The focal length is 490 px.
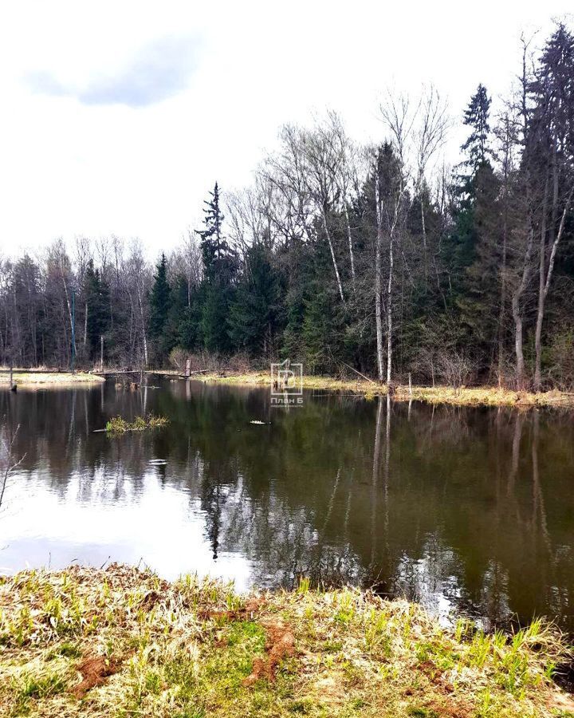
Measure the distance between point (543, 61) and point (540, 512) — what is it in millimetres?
24046

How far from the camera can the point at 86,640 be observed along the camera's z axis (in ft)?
10.7

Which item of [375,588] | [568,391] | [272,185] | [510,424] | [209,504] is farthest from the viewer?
[272,185]

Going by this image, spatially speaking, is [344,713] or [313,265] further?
[313,265]

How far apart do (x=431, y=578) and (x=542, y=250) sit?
20443 millimetres

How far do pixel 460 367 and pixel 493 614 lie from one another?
19.5 m

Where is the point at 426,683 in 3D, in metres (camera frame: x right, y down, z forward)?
(0.84, 1.94, 2.94)

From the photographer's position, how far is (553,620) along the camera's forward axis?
4.46 meters

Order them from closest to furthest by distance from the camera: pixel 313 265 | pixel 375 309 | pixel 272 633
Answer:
pixel 272 633 < pixel 375 309 < pixel 313 265

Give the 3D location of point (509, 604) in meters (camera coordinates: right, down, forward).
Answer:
(2.18, 2.39, 4.79)

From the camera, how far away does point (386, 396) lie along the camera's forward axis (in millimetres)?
24031

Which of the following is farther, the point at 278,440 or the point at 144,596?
the point at 278,440

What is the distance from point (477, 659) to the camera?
10.5 ft

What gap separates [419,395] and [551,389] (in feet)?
18.5

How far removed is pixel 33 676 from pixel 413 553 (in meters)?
4.40

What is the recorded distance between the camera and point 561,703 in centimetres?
294

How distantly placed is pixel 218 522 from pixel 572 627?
14.5 feet

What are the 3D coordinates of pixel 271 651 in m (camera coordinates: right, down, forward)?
(-0.10, 1.92, 3.22)

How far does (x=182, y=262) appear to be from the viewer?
210ft

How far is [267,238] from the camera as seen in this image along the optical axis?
44312 millimetres

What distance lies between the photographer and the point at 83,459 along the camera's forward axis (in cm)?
1082

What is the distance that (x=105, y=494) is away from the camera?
838 centimetres

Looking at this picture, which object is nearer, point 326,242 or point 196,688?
point 196,688
